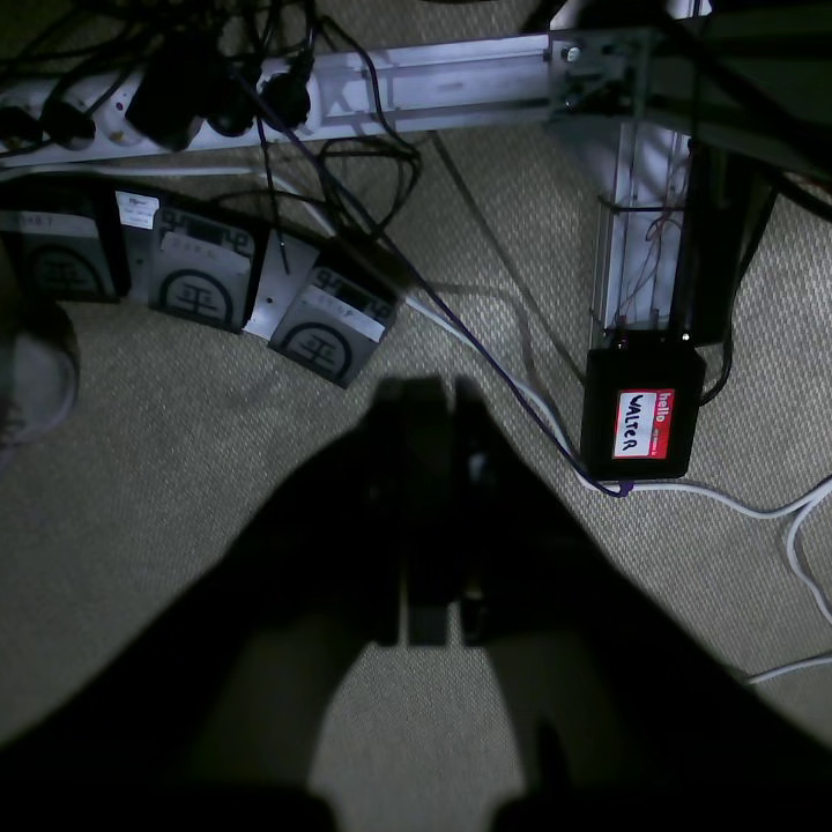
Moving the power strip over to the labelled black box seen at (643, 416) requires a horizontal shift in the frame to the right.
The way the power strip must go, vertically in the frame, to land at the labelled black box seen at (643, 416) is down.
